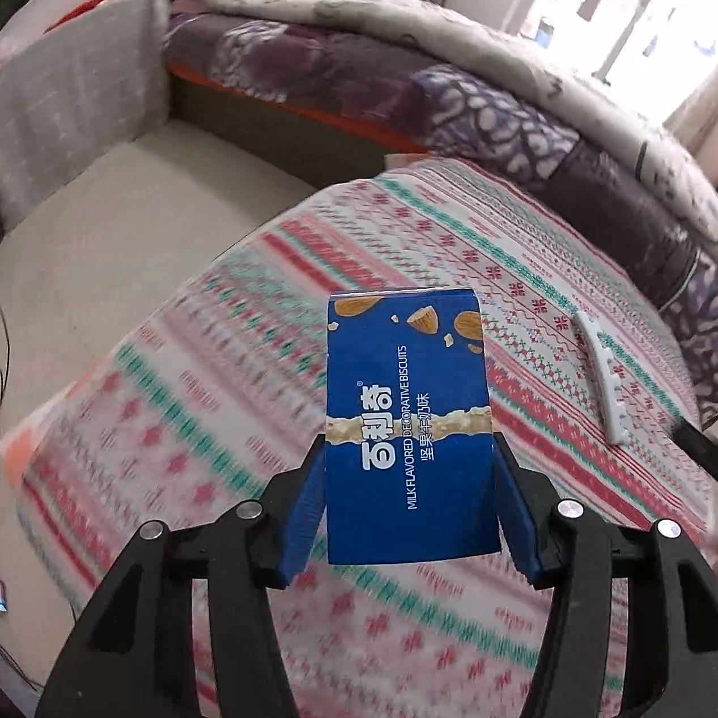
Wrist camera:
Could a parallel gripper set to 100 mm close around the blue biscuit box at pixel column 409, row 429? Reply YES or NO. YES
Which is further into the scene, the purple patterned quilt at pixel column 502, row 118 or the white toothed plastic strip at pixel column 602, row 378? The purple patterned quilt
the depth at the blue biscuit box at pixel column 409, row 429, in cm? About 11 cm
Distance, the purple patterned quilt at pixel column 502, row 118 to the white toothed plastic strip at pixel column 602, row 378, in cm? About 40 cm
